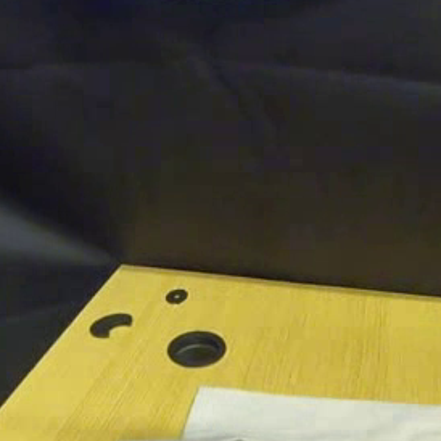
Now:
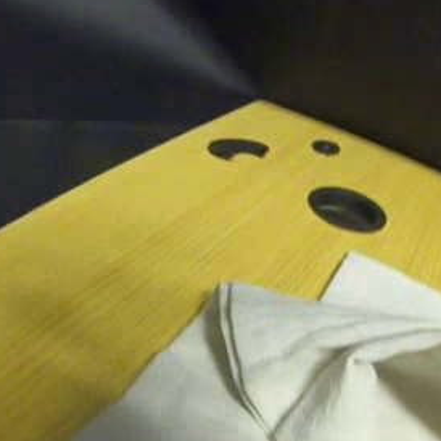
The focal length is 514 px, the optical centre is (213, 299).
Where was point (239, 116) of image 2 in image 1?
[108, 289]
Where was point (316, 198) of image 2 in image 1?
[173, 348]
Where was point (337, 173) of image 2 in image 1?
[186, 318]
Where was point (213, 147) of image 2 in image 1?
[94, 328]
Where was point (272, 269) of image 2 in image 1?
[150, 418]
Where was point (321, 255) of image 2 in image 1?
[181, 394]
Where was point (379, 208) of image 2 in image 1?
[220, 338]
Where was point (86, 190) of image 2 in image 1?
[16, 394]
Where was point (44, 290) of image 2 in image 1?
out of view
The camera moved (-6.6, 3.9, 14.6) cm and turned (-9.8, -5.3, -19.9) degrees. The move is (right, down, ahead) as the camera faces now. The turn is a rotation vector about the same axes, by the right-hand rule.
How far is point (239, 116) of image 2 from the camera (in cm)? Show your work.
Same point in image 1: (108, 289)
Lens distortion: too large to triangulate
Estimated depth ≈ 42.6 cm
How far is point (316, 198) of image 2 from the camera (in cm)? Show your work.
Same point in image 1: (173, 348)
Lens distortion: too large to triangulate
Estimated depth ≈ 33.3 cm
